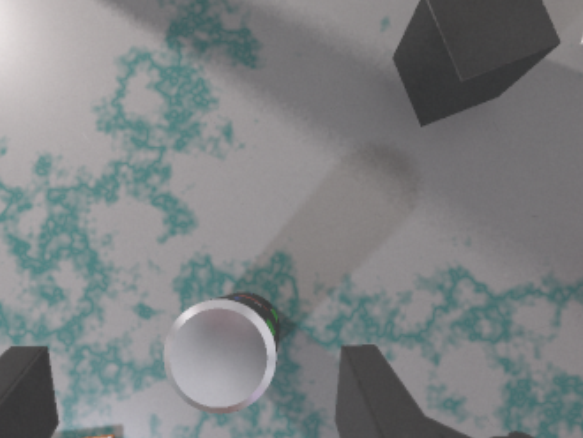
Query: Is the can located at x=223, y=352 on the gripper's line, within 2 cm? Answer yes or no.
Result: No.
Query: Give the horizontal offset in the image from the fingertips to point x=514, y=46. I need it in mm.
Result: Right by 169 mm.
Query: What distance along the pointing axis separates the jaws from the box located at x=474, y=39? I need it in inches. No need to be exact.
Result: 8 in.
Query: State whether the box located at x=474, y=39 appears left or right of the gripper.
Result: Right.
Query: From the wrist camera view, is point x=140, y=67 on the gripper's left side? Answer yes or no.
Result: Yes.
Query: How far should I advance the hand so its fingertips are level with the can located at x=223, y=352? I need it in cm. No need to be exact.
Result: 9 cm.
